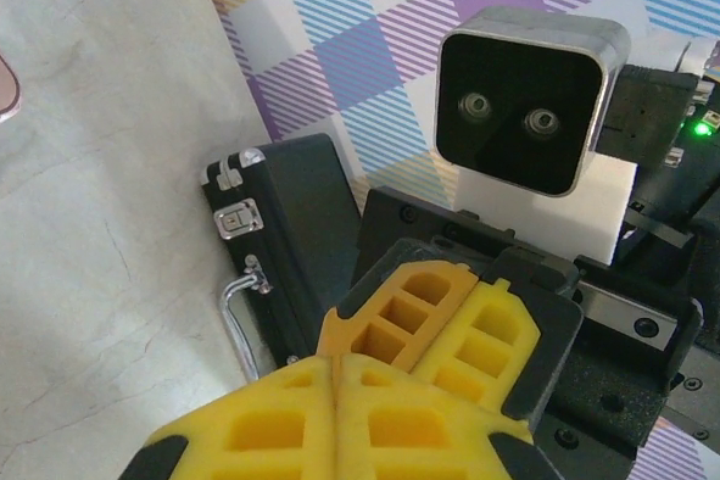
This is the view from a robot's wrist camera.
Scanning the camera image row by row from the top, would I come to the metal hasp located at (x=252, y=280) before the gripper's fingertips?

Yes.

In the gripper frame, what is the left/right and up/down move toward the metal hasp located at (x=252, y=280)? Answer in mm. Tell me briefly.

It's 65 millimetres left and 163 millimetres down.

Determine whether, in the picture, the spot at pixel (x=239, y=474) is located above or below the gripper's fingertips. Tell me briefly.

The spot at pixel (x=239, y=474) appears below the gripper's fingertips in the picture.

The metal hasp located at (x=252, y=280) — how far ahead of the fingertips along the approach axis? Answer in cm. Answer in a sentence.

The fingertips would come level with the metal hasp located at (x=252, y=280) after a forward move of 26.5 centimetres.

